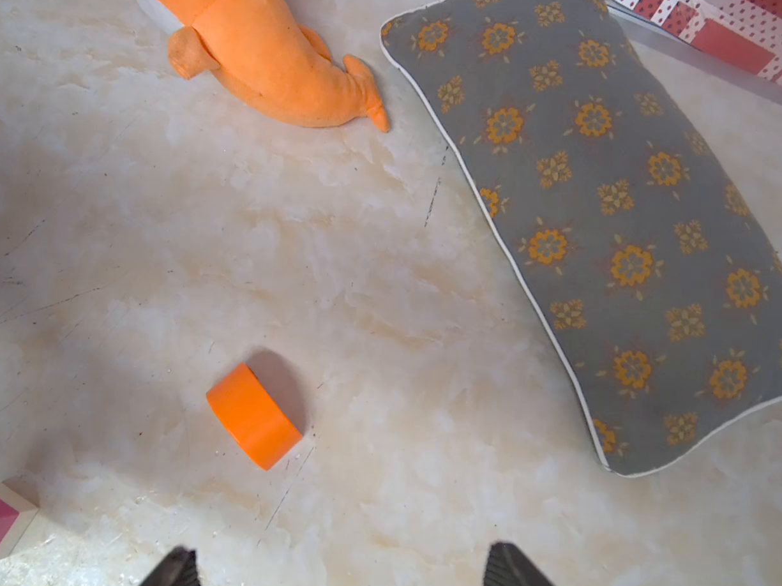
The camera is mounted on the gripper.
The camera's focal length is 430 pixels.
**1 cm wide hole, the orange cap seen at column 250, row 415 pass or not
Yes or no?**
no

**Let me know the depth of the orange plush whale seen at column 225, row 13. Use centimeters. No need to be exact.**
30

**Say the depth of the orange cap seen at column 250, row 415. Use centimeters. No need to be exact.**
26

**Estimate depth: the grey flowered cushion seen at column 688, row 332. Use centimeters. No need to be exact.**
27

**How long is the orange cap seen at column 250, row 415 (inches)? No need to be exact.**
2

